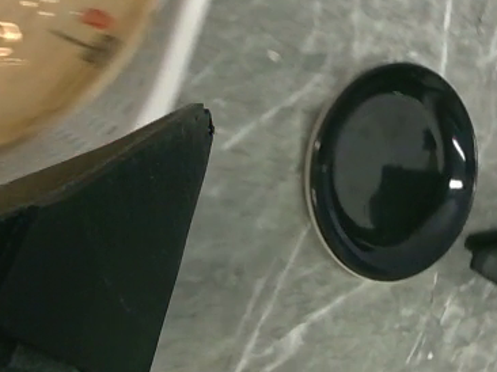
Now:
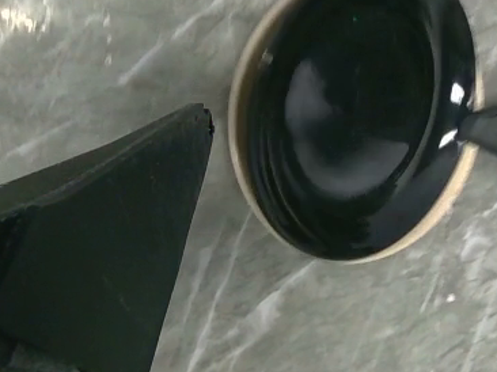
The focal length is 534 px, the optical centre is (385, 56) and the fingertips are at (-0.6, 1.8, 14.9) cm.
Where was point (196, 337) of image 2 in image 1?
[243, 349]
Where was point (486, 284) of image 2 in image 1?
[458, 349]
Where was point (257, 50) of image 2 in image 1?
[315, 135]
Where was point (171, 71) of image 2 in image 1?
[257, 144]
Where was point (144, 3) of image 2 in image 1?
[248, 94]
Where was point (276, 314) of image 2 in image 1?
[300, 342]
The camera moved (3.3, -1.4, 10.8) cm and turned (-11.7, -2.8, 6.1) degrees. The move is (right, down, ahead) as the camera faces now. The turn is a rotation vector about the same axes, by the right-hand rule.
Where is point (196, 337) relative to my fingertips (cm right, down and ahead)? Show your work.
Same point in image 1: (243, 349)
Lens distortion: small
Without the rotation = (243, 349) rotated by (11.7, 2.8, -6.1) degrees = (305, 228)
Parallax in x = 305 - 196 = 109 px
Pixels from centre = 305 - 385 = -80 px
Depth = (focal length * move right - pixels from centre * move ahead) / parallax = (534 * 3.3 - (-80) * 10.8) / 109 = (1762.2 - (-864)) / 109 = 2626.2 / 109 = 24.1 cm
Right of the camera: about -8.6 cm
Down from the camera: about 12.9 cm
Offset = (right, down, depth) - fingertips = (-8.6, 12.9, 24.1) - (-0.6, 1.8, 14.9) = (-8.0, 11.1, 9.2) cm
If I closed now, would that point be between the fingertips? no
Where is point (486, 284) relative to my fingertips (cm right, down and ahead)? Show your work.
Same point in image 1: (458, 349)
Lens distortion: small
Without the rotation = (458, 349) rotated by (11.7, 2.8, -6.1) degrees = (501, 212)
Parallax in y = 212 - 284 = -72 px
Pixels from centre = 212 - 56 = 156 px
Depth = (focal length * move down - pixels from centre * move ahead) / parallax = (534 * (-1.4) - 156 * 10.8) / (-72) = (-747.6 - 1684.8) / (-72) = -2432.4 / (-72) = 33.8 cm
Right of the camera: about 6.5 cm
Down from the camera: about 14.6 cm
Offset = (right, down, depth) - fingertips = (6.5, 14.6, 33.8) - (-0.6, 1.8, 14.9) = (7.1, 12.8, 18.9) cm
If I closed now, would that point be between the fingertips? no
